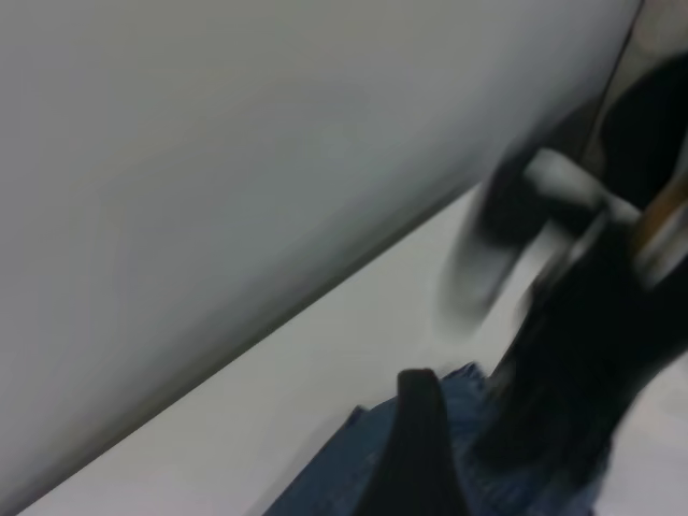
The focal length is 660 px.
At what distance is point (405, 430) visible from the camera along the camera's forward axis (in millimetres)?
102

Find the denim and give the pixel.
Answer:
(344, 473)
